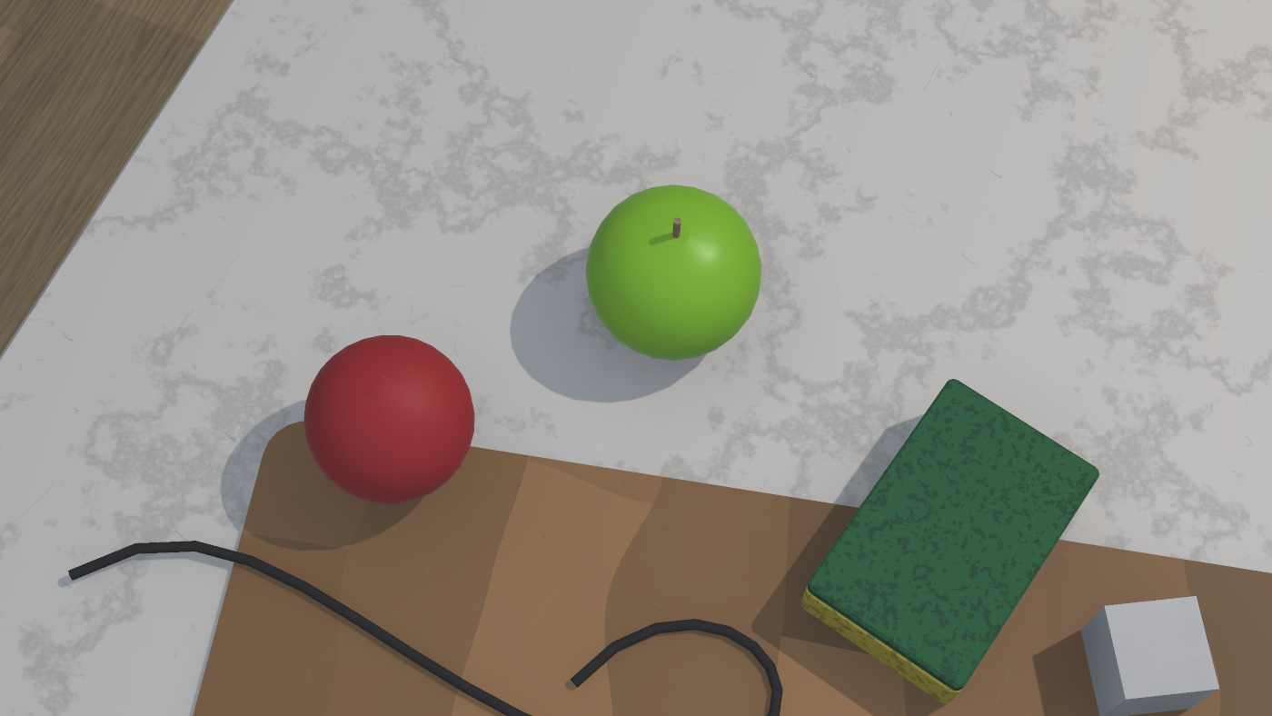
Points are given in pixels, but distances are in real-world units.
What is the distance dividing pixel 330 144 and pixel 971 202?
0.802 ft

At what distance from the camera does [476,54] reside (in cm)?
66.2

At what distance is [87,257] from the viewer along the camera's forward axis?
625 millimetres

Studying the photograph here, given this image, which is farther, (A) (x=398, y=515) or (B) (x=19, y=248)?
(B) (x=19, y=248)

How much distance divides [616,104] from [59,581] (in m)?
0.268

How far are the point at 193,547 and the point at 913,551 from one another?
24.2 cm

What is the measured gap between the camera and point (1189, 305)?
2.042 ft

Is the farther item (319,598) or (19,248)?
(19,248)

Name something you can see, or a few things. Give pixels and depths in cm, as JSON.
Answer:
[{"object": "sponge", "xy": [949, 540], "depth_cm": 55.5}]

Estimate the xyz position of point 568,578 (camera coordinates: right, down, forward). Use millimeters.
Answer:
(-23, 75, 576)

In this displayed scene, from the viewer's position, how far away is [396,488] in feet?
1.806

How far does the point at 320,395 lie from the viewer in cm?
55.0

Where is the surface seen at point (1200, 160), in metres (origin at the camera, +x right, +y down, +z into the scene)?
(0.216, -0.076, 0.647)

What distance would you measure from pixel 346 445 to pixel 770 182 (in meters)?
0.198

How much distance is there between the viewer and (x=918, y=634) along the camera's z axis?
1.779 feet

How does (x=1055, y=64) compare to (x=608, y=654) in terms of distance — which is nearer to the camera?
(x=608, y=654)

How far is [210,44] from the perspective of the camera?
663 mm

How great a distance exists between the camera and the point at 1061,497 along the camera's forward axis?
56.1cm
